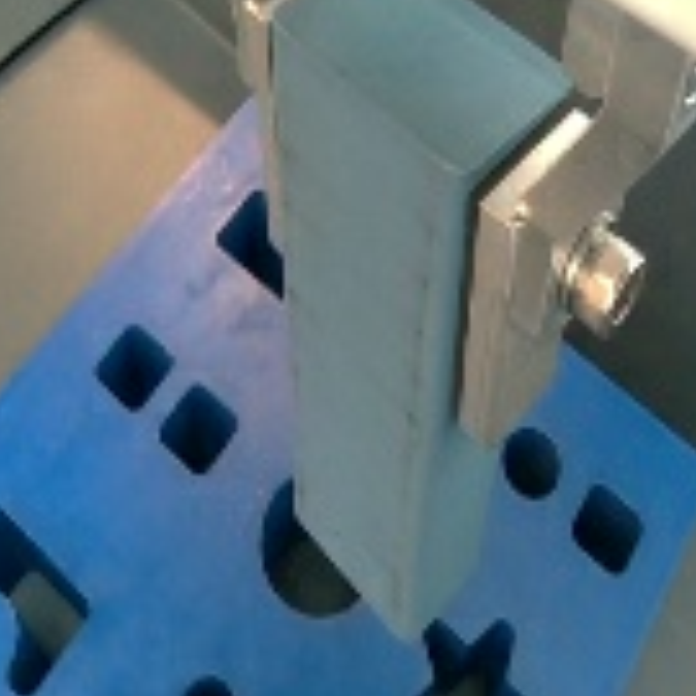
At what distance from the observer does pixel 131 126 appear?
1.393 feet

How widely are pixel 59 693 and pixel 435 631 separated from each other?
0.13 meters

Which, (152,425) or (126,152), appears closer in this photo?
(152,425)

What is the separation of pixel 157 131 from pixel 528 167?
34.0 centimetres

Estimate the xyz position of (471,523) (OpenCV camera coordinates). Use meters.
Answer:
(0.027, 0.029, 0.175)

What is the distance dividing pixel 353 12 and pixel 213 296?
8.04 inches

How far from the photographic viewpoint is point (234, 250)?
35.2cm

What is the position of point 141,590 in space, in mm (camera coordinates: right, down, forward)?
(-71, 62, 272)

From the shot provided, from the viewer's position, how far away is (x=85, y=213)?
401mm

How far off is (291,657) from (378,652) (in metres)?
0.03

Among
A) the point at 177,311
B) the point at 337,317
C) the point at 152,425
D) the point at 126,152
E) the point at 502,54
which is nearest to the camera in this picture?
the point at 502,54

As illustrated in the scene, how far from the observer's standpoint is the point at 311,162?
0.440ft

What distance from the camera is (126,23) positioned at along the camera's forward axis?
0.45 m

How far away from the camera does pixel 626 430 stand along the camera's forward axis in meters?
0.31

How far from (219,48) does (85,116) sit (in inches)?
3.02

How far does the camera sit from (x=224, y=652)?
26.5cm

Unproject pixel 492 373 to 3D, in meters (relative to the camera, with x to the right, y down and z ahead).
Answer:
(0.022, 0.003, 0.125)

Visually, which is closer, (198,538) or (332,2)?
(332,2)

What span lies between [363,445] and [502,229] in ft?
0.20

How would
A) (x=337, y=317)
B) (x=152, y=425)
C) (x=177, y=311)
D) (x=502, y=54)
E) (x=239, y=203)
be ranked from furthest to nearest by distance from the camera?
(x=239, y=203) > (x=177, y=311) > (x=152, y=425) > (x=337, y=317) > (x=502, y=54)

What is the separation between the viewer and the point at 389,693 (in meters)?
0.26

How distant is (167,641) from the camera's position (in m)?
0.27

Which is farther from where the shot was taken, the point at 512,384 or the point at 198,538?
the point at 198,538
